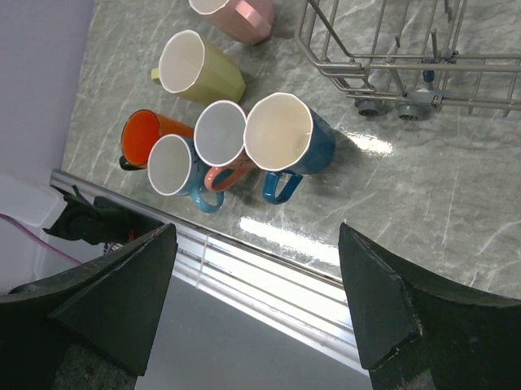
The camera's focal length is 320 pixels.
Measuring each object's horizontal distance from the right edge of the image, which is farther, the mug @ 288,140 or the orange cup @ 145,126?
a) the mug
b) the orange cup
Answer: b
Sweeping the mug @ 288,140 farther from the orange cup @ 145,126: fingers go on which side of the mug @ 288,140, right or left, in the camera view?
a) left
b) right
Answer: a
